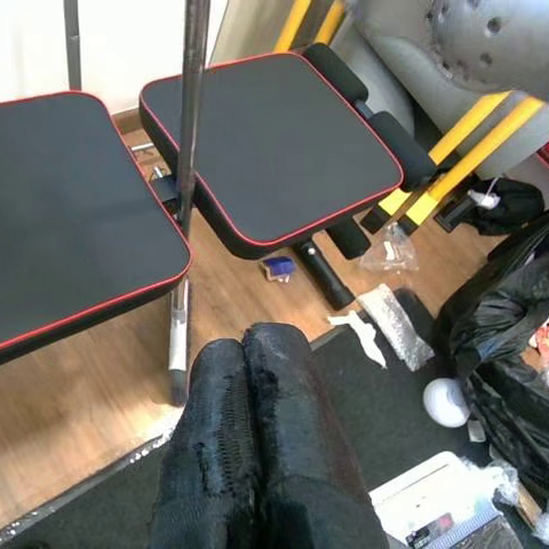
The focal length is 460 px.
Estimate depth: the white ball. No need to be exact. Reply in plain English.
The white ball has a depth from the camera of 932 mm.

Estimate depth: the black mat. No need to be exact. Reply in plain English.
The black mat has a depth from the camera of 724 mm.

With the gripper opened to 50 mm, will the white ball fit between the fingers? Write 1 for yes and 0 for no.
0

